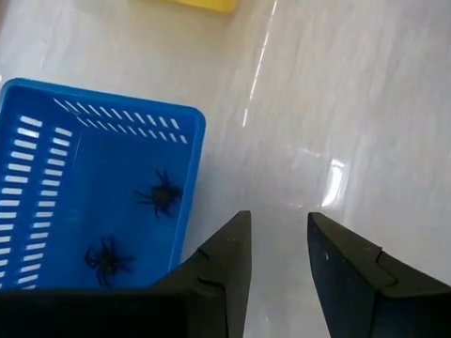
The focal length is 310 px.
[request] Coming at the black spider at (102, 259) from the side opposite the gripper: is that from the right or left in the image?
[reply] left
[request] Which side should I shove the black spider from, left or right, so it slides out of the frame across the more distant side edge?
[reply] left
